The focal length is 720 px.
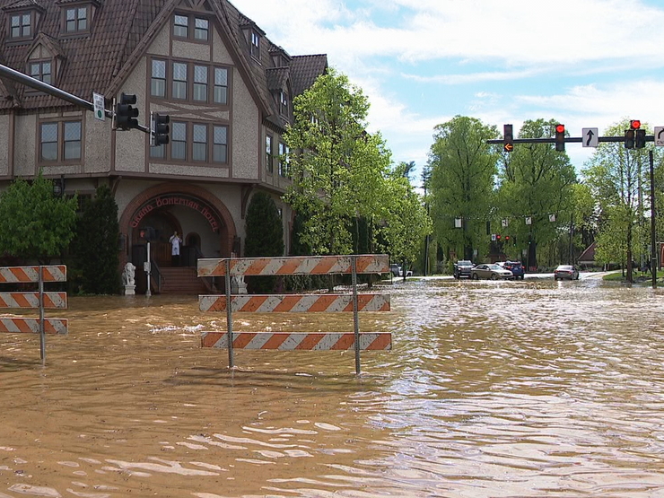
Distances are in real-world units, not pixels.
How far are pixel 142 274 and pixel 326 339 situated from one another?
23.3 metres

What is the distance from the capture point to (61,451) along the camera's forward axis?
17.7 ft

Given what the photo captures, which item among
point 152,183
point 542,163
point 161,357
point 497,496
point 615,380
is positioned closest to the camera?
point 497,496

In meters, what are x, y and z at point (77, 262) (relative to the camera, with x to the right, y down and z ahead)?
(-10.51, 0.56, 29.16)

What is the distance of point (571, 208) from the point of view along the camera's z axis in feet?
226

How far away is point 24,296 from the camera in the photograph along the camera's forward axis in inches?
408

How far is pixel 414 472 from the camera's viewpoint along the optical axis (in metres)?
4.94

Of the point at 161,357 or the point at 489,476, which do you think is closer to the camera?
the point at 489,476

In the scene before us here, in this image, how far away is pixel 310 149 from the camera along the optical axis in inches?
1563

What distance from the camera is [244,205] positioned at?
31.4 m

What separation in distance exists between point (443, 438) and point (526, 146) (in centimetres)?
6751

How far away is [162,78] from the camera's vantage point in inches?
1171

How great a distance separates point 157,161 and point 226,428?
79.8 ft

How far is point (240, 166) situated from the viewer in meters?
30.6

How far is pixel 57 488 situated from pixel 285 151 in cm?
3275

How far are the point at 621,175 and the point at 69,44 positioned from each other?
38.0 meters

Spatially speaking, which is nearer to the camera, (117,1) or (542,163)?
(117,1)

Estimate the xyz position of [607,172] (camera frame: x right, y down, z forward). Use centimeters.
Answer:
(1954, -541, 5152)

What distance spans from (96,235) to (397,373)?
22.4 m

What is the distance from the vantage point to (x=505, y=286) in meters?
42.0

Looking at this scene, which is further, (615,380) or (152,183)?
(152,183)

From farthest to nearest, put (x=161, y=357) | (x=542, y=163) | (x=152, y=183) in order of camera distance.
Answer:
(x=542, y=163)
(x=152, y=183)
(x=161, y=357)

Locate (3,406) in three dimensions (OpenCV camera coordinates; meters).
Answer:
(-3.31, 1.59, 7.08)
